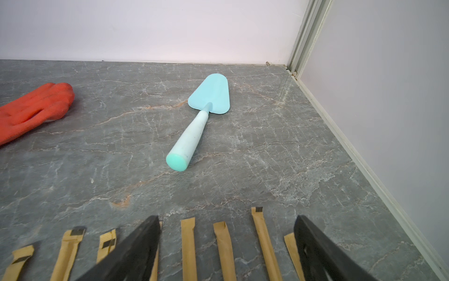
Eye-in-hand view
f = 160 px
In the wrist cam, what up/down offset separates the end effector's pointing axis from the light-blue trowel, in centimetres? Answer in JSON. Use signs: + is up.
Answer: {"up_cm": 0.2}
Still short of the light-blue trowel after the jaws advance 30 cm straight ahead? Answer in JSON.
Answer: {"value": false}
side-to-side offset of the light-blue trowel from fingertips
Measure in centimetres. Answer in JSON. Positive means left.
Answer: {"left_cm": 3.6}
